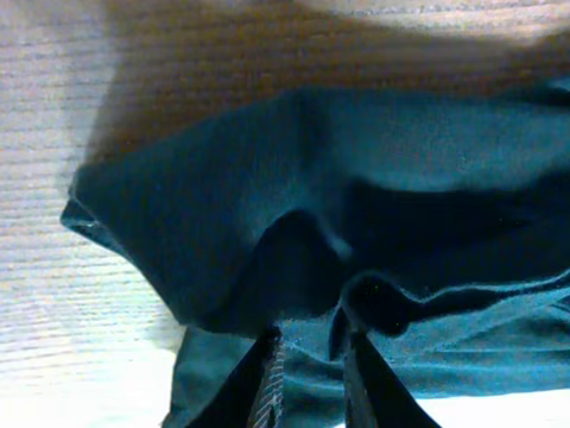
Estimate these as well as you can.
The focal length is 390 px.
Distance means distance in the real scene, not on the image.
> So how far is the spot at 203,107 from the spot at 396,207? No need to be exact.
Around 0.06 m
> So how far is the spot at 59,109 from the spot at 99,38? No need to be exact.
Around 0.02 m
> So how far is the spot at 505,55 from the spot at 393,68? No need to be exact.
Around 0.03 m
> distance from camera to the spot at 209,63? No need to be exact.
Around 0.09 m
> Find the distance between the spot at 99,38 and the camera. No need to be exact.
Around 0.09 m
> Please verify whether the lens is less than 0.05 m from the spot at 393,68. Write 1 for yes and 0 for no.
0
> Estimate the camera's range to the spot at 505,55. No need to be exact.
Around 0.09 m
